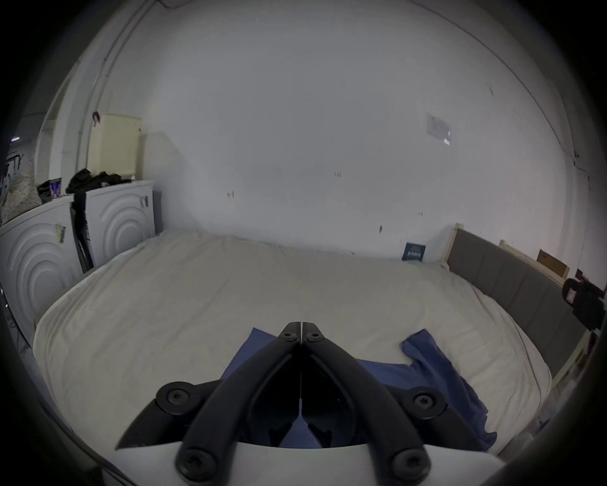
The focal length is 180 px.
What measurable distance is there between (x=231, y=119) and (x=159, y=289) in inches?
37.05

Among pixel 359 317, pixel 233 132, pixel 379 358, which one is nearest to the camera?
pixel 379 358

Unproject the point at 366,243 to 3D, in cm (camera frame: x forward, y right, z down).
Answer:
(109.5, 39.7, -0.2)

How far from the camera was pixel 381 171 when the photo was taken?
93.1 cm

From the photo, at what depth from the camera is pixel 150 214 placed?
883 mm

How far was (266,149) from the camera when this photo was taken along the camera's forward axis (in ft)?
2.961

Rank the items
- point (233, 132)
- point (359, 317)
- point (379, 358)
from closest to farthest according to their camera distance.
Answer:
point (379, 358) < point (359, 317) < point (233, 132)

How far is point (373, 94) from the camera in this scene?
2.494 ft

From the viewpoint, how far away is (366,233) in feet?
3.512

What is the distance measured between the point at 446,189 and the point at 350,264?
868mm

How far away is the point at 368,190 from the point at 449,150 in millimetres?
694

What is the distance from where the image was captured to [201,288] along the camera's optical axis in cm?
60.5

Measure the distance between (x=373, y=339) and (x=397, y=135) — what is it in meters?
1.059

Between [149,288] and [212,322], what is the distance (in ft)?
1.117

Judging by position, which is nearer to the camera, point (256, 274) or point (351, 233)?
point (256, 274)

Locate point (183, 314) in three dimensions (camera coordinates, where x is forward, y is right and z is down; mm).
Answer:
(459, -382, 225)

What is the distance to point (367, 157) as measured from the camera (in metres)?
0.907

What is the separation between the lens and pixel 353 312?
589 millimetres

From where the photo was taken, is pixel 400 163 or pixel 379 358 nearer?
pixel 379 358

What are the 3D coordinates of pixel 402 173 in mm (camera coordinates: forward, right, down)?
(926, 595, -422)

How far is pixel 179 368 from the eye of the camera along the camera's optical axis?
0.960 ft

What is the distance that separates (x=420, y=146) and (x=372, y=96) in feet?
1.386

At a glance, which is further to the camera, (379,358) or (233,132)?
(233,132)
